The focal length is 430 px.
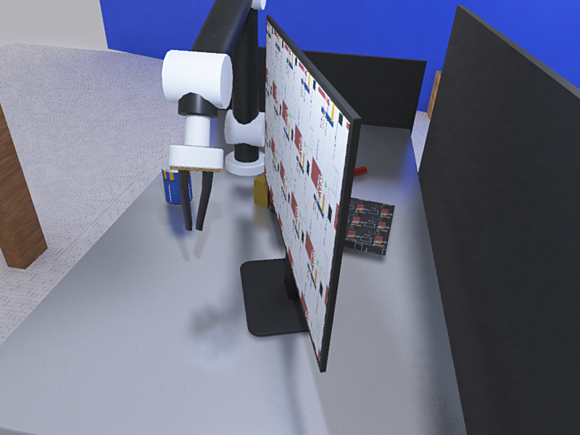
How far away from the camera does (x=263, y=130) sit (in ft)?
4.296

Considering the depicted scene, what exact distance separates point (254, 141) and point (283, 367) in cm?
73.8

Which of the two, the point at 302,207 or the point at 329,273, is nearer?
the point at 329,273

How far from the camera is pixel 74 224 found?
2.385m

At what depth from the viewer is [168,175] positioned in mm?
1132

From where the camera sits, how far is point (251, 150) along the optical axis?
1331mm

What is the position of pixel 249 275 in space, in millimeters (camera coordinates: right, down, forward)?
(-88, 127, 944)

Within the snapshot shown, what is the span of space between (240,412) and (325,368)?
0.185 meters

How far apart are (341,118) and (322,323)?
274mm

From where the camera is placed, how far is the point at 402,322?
2.825 feet

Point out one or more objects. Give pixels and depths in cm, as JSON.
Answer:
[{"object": "monitor", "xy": [302, 197], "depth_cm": 63.9}]

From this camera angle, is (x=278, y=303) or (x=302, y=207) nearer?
(x=302, y=207)

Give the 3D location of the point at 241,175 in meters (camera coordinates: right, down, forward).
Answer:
(-0.151, -0.132, 1.342)

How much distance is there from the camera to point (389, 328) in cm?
84.5

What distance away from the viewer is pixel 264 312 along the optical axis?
85.2cm

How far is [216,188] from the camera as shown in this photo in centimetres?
127.8

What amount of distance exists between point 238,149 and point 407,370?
32.65 inches

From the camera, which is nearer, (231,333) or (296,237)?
(296,237)
